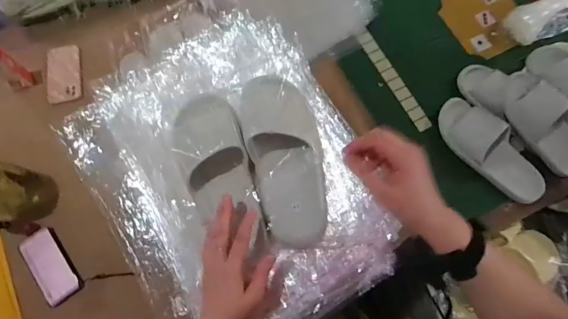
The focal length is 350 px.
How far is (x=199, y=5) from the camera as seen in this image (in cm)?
94.8

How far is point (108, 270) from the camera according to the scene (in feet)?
2.651

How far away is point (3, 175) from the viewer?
779 millimetres

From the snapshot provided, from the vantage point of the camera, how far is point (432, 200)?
413mm

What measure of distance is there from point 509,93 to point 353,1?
1.503 feet

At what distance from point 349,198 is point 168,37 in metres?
0.645

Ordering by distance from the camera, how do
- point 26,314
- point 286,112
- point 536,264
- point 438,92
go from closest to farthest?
point 286,112 < point 26,314 < point 536,264 < point 438,92

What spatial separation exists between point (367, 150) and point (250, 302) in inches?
9.72

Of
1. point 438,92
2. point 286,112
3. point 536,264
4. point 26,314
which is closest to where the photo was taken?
point 286,112

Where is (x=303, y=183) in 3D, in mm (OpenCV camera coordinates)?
(30, 36, 523)

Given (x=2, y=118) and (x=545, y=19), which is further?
(x=545, y=19)

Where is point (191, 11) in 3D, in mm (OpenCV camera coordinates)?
(-250, -401, 944)

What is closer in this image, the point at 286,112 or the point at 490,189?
the point at 286,112

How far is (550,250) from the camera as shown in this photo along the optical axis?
866 millimetres

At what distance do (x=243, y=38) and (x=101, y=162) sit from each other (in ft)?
1.065

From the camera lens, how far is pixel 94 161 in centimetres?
59.8

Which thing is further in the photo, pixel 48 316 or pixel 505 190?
pixel 505 190

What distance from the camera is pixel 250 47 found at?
24.06 inches

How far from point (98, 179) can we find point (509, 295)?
622mm

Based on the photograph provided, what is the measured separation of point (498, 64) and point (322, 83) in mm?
567

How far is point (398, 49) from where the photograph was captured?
3.448ft

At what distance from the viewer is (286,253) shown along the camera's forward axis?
0.529 m

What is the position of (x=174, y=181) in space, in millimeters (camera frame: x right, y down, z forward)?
(-166, 33, 529)
